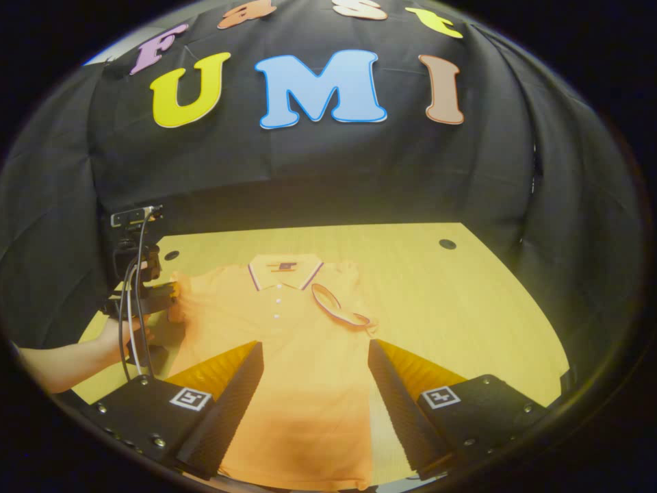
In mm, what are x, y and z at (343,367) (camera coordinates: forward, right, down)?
(283, 26, 206)

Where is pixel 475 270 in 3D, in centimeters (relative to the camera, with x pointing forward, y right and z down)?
(46.8, 38.2, 6.5)

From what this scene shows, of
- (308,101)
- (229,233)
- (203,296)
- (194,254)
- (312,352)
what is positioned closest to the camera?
(312,352)

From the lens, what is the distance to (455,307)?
37.4 cm

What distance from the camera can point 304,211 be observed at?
2.133 feet

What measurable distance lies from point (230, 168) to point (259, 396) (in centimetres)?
63.2

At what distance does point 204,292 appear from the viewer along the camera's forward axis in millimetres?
412

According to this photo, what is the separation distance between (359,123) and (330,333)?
22.78 inches

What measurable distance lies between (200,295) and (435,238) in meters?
0.648

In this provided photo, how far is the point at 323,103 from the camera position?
0.473m

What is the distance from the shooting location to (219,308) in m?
0.373

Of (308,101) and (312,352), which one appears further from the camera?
(308,101)

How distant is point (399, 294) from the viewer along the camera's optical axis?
0.418 metres

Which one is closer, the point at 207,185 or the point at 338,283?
the point at 338,283

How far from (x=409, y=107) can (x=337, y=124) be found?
228mm

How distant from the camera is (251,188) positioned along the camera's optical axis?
59.7 centimetres

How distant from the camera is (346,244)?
58.7 cm

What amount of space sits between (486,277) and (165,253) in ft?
3.038

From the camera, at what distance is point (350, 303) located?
0.373 metres

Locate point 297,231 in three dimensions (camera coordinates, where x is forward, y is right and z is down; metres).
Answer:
(0.654, -0.093, -0.051)

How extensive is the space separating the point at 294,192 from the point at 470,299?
0.555 meters

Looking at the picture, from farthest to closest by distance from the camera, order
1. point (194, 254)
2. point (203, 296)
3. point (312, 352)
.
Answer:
1. point (194, 254)
2. point (203, 296)
3. point (312, 352)

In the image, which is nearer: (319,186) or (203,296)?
(203,296)
